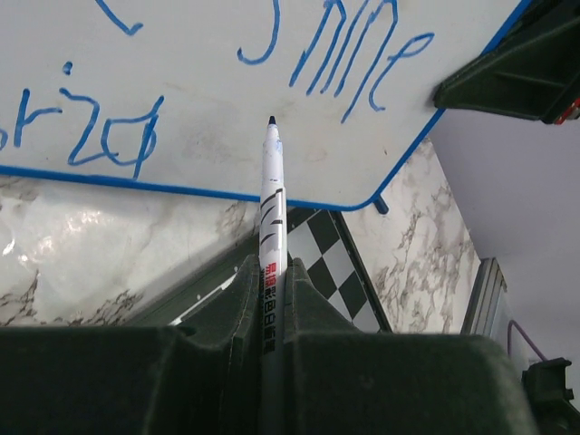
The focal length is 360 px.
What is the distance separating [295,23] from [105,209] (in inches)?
6.03

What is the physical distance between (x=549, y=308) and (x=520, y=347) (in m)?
0.10

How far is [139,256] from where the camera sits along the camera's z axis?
22.5 cm

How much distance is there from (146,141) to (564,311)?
0.86m

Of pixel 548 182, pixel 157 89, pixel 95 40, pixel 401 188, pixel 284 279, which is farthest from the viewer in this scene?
pixel 548 182

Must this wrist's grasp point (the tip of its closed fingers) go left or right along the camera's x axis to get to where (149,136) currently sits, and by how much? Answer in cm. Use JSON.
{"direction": "left", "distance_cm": 6.5}

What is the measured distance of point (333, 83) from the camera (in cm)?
18.7

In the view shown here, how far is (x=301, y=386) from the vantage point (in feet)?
0.10

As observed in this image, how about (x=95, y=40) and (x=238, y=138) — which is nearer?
(x=95, y=40)

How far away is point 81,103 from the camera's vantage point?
6.00 inches

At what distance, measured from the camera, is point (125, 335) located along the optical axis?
0.113 ft

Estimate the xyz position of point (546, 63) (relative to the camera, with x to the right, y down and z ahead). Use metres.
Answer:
(0.150, -0.093, 0.206)

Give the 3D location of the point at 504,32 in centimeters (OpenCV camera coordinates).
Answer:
(11.7, -10.5, 19.4)

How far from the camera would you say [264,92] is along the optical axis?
0.18 metres

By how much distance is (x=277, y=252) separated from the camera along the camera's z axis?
0.411 feet

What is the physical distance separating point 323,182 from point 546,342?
0.82 m

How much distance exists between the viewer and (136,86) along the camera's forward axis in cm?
15.5

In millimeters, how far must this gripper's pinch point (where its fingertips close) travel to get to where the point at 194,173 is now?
89

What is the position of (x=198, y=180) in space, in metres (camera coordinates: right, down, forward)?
(-0.055, -0.024, 0.210)

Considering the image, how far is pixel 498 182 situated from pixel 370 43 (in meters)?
0.58

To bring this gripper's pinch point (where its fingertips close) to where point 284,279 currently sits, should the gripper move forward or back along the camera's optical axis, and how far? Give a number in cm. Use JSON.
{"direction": "back", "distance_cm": 3.8}

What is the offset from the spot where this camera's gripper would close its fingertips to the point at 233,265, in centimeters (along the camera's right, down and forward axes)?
(-3.6, 1.2, 10.4)

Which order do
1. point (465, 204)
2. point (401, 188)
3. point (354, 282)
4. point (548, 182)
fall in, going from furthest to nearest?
1. point (465, 204)
2. point (548, 182)
3. point (401, 188)
4. point (354, 282)

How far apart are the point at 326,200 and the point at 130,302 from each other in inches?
5.77

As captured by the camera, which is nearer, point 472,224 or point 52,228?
point 52,228

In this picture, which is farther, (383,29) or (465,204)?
(465,204)

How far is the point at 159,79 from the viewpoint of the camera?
156mm
